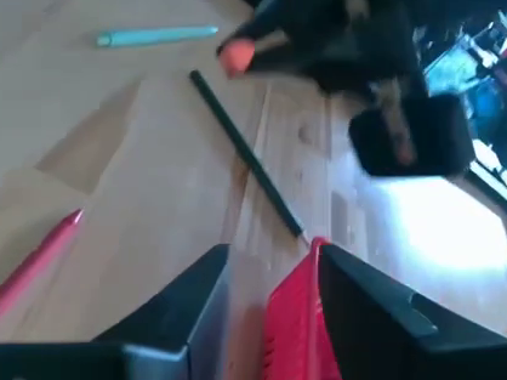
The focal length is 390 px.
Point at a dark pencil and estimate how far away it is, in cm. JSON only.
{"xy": [255, 166], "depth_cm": 31.2}
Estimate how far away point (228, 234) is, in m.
0.262
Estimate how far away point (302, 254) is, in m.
0.296
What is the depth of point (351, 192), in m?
0.385
